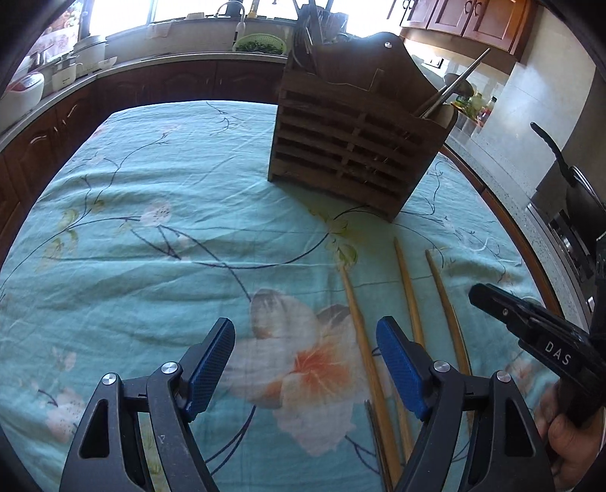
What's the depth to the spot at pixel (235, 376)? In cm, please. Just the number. 11.5
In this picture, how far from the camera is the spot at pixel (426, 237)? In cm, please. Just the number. 23.6
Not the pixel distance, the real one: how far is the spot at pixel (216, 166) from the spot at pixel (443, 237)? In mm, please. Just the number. 273
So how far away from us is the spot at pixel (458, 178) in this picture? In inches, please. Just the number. 16.0
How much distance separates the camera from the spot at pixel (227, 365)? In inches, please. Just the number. 4.6
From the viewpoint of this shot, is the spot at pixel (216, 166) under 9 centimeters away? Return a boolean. False
